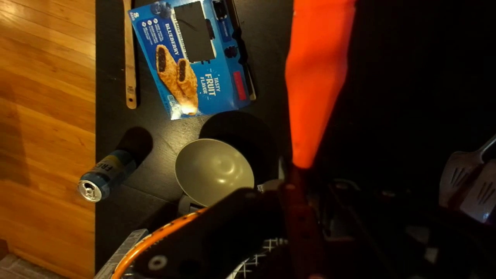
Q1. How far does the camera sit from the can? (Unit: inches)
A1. 23.4 inches.

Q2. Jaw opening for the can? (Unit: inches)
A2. Best guess: 2.5 inches.

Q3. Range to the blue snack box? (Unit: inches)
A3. Roughly 18.9 inches from the viewpoint.

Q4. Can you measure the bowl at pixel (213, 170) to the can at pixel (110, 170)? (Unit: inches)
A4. They're about 8.4 inches apart.

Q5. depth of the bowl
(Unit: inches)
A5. The depth is 24.1 inches.

